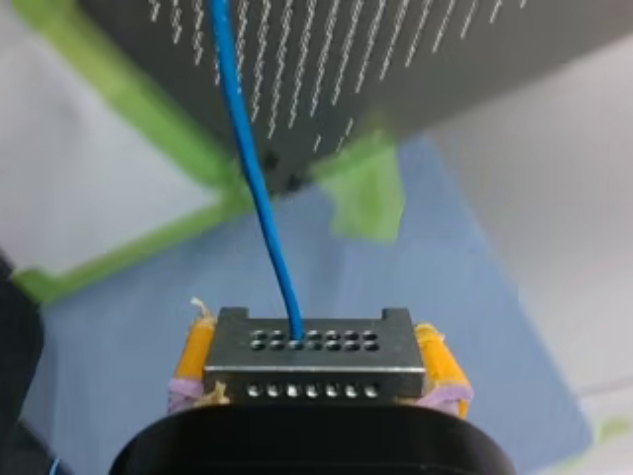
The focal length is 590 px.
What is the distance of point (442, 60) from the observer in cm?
40.9

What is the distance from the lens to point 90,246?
0.577 m

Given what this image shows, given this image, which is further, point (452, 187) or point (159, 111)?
point (452, 187)

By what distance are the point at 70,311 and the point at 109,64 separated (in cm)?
39.3

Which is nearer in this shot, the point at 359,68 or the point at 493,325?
the point at 359,68

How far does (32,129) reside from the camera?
1.513 feet

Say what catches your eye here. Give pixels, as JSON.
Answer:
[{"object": "connector", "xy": [311, 347]}]

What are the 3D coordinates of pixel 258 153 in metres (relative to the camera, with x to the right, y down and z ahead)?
(-0.047, -0.067, 0.479)

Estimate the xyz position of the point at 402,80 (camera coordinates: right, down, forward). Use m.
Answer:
(0.060, -0.110, 0.422)

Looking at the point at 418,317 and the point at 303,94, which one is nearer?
the point at 303,94

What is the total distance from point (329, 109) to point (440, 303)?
312 mm

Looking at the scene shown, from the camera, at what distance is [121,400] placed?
0.757 metres

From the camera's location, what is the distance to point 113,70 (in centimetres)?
42.1

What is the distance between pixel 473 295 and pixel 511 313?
1.86 inches

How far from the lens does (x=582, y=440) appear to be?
0.706 metres

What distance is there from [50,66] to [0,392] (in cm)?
33.6

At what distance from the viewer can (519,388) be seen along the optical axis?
697 millimetres

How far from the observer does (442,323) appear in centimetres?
67.9
